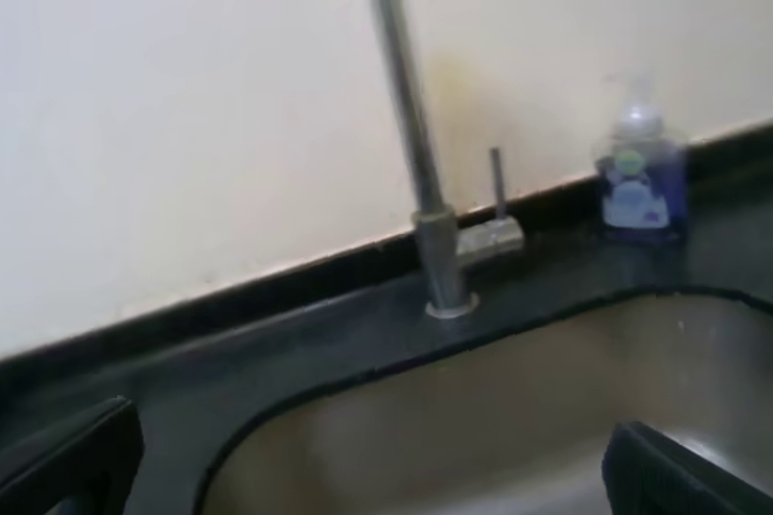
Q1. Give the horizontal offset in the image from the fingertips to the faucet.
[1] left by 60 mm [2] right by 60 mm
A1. 2

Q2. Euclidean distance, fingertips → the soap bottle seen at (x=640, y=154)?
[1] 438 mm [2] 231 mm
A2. 1

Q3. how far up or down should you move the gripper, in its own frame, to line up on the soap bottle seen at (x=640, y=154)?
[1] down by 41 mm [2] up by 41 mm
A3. 1

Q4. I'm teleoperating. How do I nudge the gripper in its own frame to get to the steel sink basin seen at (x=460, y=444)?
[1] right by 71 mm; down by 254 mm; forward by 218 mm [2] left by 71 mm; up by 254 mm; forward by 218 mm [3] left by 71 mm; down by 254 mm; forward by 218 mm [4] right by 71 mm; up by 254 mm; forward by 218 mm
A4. 1

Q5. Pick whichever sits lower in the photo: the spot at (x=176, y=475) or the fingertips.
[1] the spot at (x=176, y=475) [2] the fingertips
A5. 1

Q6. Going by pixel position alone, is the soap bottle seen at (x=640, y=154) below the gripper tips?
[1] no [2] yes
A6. 1

